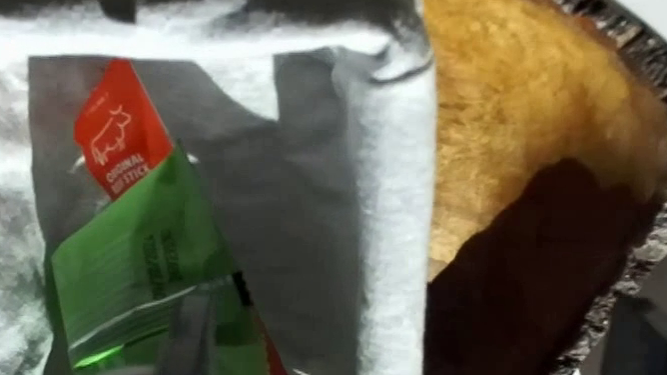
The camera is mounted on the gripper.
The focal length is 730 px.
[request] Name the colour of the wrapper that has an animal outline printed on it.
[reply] Red
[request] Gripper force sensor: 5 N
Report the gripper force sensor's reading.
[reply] 5 N
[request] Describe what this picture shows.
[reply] A pale, open container holds a red snack wrapper and a green one, beside a round wooden slab with a bark edge and a dark shadow across it.
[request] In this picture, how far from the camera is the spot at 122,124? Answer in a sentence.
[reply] The depth is 9.5 in.
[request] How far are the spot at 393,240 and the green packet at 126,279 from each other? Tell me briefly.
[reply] Approximately 3.1 in.
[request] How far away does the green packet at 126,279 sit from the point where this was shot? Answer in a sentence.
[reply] It's about 8.3 in away.
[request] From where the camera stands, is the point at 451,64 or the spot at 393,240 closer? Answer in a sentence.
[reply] The closer one is the spot at 393,240.
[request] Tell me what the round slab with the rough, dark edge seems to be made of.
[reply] Wood, with bark around the edge
